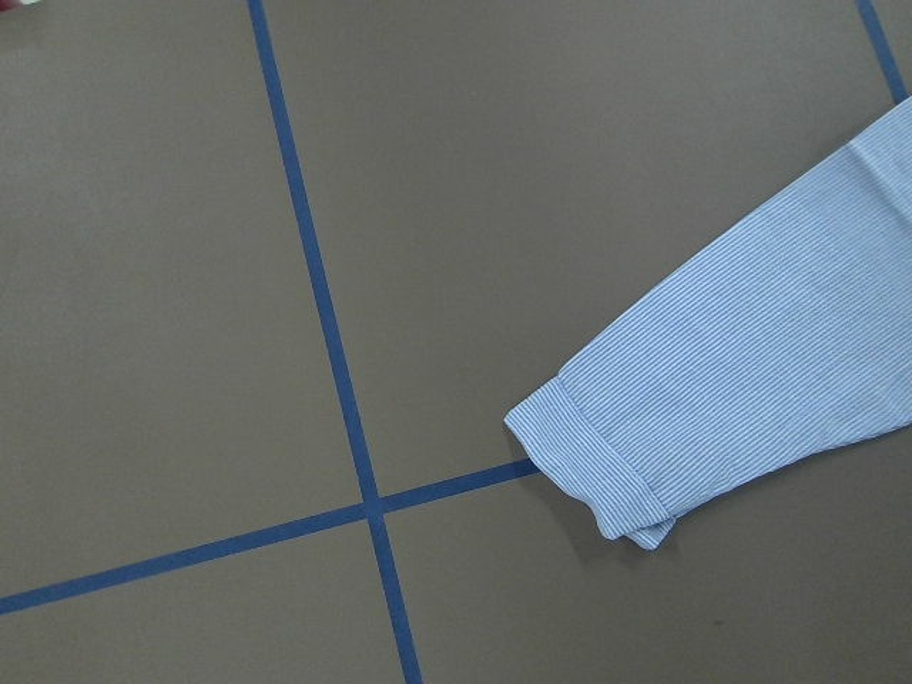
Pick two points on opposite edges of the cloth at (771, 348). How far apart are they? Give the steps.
True size ≈ 14.4 cm
Edge pixels: (701, 252), (841, 443)
Size in the image = √((841 - 701)² + (443 - 252)²) = 237 px
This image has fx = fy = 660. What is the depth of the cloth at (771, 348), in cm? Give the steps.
Depth = focal length × true size / size in the image = 660 × 14.4 / 237 = 40.1 cm
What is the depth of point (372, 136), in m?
0.44
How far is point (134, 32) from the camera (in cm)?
45.7
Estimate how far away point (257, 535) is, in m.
0.41
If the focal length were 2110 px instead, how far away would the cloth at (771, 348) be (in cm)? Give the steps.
Depth = focal length × true size / size in the image = 2110 × 14.4 / 237 = 128.2 cm
